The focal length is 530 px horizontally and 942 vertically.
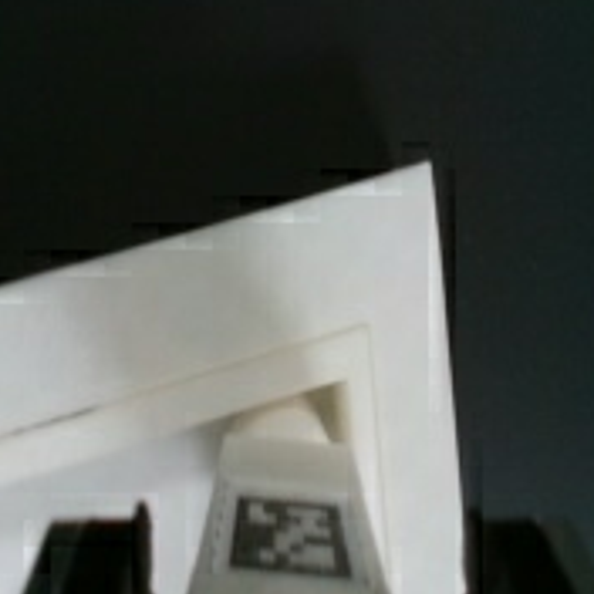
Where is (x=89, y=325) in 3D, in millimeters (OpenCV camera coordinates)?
(-51, 4, 129)

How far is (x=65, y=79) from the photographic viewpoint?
5.95 inches

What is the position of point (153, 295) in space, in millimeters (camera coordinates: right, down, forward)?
(-36, 0, 131)

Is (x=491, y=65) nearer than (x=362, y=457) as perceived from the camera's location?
No

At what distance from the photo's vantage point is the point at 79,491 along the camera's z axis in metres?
0.154

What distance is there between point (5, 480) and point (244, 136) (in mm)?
82

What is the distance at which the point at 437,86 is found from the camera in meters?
0.166

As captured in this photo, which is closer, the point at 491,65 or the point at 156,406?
the point at 156,406

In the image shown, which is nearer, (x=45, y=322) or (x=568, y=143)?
(x=45, y=322)

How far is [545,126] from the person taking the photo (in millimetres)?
172

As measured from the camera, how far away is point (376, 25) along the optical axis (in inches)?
6.42

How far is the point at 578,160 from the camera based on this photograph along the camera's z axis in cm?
17.4

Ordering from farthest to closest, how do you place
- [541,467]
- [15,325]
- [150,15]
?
1. [541,467]
2. [150,15]
3. [15,325]

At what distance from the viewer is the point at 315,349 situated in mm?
137

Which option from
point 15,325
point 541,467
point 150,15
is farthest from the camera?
point 541,467

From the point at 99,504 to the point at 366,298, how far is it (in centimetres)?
8.4

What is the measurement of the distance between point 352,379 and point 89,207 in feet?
0.266

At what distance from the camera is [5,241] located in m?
0.151

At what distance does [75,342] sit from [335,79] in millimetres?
86

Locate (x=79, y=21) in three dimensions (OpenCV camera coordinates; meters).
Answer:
(-0.063, -0.045, 0.151)

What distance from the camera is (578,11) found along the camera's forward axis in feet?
0.563

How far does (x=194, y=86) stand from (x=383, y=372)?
72mm
